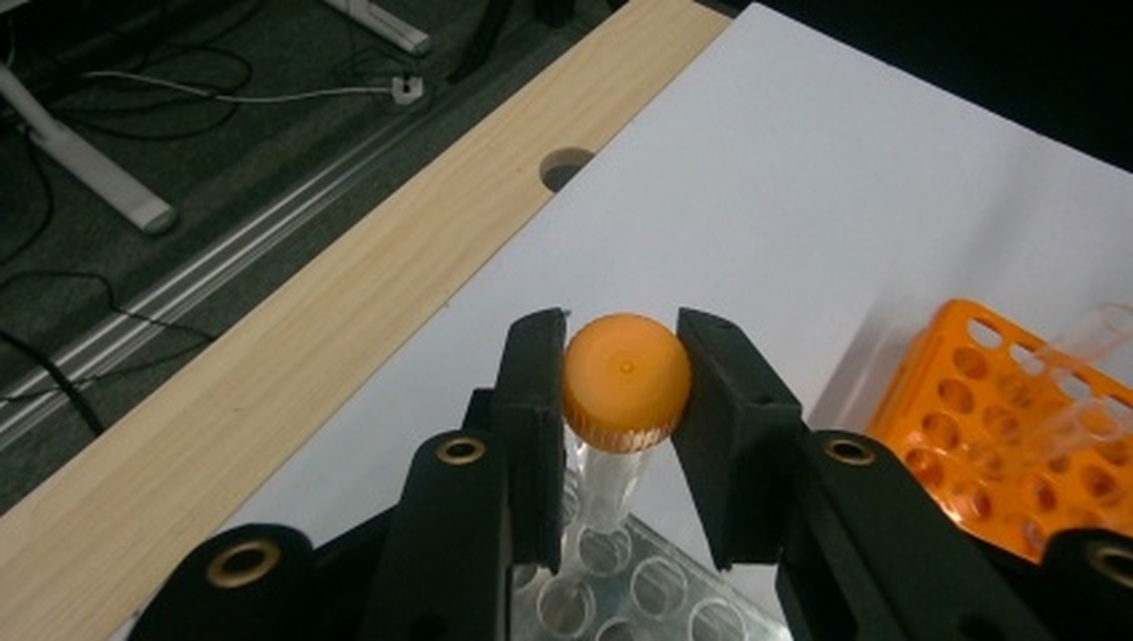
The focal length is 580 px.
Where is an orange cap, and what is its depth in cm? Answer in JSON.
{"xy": [626, 372], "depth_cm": 8.9}
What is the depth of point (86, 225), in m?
1.13
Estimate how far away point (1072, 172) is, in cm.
42.4
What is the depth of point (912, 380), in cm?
27.8
